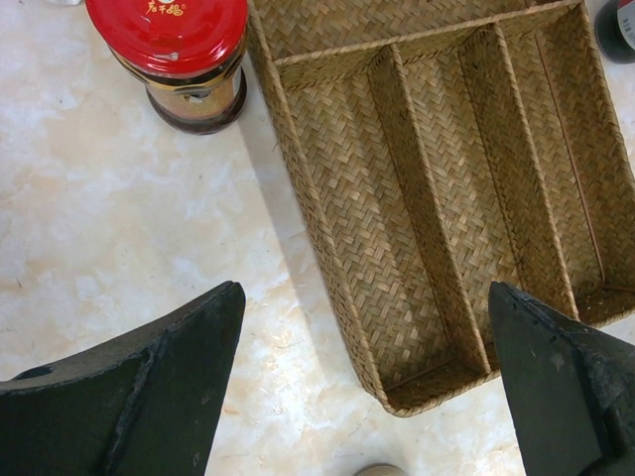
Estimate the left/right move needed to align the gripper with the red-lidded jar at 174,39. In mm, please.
Left by 83 millimetres.
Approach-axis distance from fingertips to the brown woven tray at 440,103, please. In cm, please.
24.0 centimetres.
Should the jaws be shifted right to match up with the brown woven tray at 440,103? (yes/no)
Yes.
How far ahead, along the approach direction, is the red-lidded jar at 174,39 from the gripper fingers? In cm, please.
10.3 centimetres.
